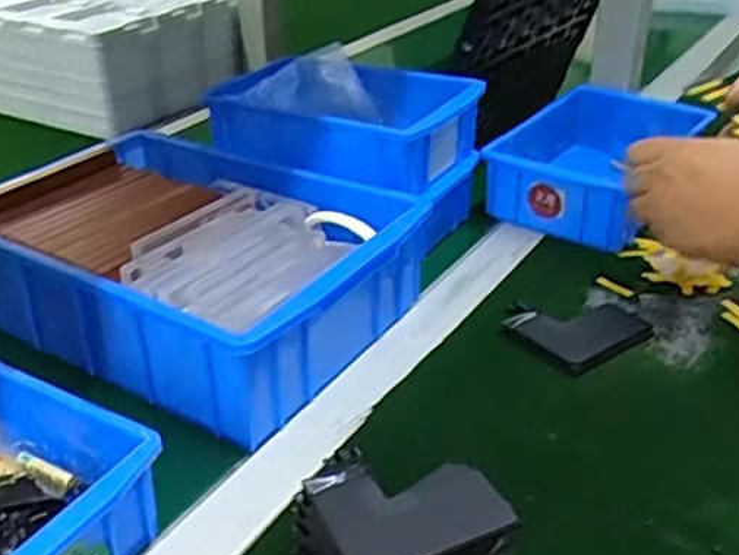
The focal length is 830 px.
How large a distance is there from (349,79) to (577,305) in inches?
10.08

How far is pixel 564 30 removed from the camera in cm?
83.2

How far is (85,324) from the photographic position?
1.673ft

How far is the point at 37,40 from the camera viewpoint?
0.887 meters

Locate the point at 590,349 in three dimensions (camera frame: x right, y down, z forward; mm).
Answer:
(143, 46, 542)

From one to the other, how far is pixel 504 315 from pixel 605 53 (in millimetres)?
349

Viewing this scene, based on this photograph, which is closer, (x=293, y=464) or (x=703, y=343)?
(x=293, y=464)

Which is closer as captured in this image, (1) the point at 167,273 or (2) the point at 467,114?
(1) the point at 167,273

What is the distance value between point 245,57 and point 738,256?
2.357 feet

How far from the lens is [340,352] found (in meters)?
0.526

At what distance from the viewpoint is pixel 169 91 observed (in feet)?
3.225

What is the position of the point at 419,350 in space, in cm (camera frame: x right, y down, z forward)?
(3.3, 4.9, 55.4)

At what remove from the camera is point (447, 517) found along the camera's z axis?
0.363m

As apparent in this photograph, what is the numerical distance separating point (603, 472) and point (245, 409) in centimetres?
19.8

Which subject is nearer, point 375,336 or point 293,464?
point 293,464

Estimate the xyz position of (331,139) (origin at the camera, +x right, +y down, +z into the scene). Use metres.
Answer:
(-0.028, -0.101, 0.607)

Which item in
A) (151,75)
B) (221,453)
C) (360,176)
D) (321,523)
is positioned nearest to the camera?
(321,523)

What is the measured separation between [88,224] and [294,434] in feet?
0.792

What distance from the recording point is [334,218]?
0.558m

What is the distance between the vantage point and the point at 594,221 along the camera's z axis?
2.142 ft

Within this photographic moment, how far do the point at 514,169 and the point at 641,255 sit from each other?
122mm

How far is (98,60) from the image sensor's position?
33.66 inches

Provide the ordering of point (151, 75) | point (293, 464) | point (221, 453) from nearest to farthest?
1. point (293, 464)
2. point (221, 453)
3. point (151, 75)
